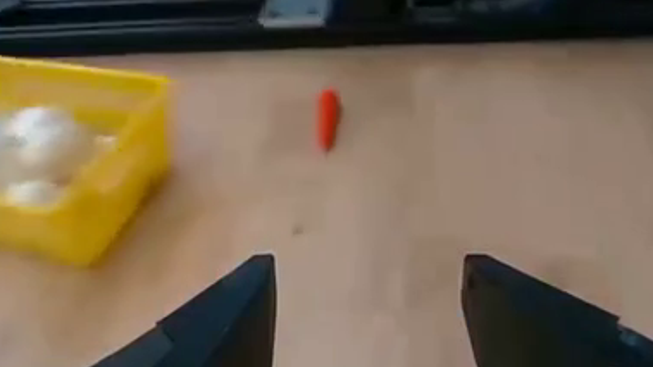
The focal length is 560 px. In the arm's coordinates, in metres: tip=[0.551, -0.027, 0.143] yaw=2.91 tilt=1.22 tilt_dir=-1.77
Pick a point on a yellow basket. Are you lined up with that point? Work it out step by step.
Yellow basket: pixel (114, 99)
Going straight down, the gripper lands: below the picture
Gap right in the picture ≈ -0.151 m
Gap up in the picture ≈ 0.235 m
Picture right, in the arm's axes = (cos(yaw), sin(yaw)) = (cos(2.91), sin(2.91)) = (-0.973, 0.230)
Picture up, in the arm's axes = (-sin(yaw), cos(yaw)) = (-0.230, -0.973)
Move = gap right * picture right + gap up * picture up = -0.151 * (-0.973, 0.230) + 0.235 * (-0.230, -0.973) = (0.093, -0.263) m
Target = tip + move = (0.551, -0.027) + (0.093, -0.263) = (0.644, -0.290) m
Distance to move = sqrt(0.093^2 + (-0.263)^2) = 0.279 m
Lined up (within 0.02 m)? 0.279 >= 0.02, so no
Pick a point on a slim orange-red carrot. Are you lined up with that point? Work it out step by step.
Slim orange-red carrot: pixel (328, 99)
Going straight down, the gripper lands: below the picture
Gap right in the picture ≈ -0.018 m
Gap up in the picture ≈ 0.270 m
Picture right, in the arm's axes = (cos(yaw), sin(yaw)) = (cos(2.91), sin(2.91)) = (-0.973, 0.230)
Picture up, in the arm's axes = (-sin(yaw), cos(yaw)) = (-0.230, -0.973)
Move = gap right * picture right + gap up * picture up = -0.018 * (-0.973, 0.230) + 0.270 * (-0.230, -0.973) = (-0.045, -0.267) m
Target = tip + move = (0.551, -0.027) + (-0.045, -0.267) = (0.506, -0.294) m
Distance to move = sqrt((-0.045)^2 + (-0.267)^2) = 0.271 m
Lined up (within 0.02 m)? 0.271 >= 0.02, so no
